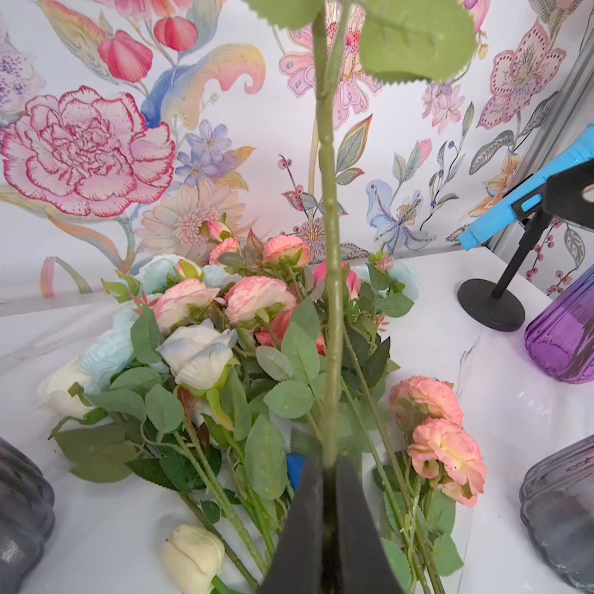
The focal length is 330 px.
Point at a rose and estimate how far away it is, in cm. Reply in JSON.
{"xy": [194, 553], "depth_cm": 22.3}
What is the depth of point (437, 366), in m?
0.447
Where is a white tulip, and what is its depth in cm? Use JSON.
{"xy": [56, 399], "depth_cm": 27.5}
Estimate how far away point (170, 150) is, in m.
0.382
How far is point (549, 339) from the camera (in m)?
0.473
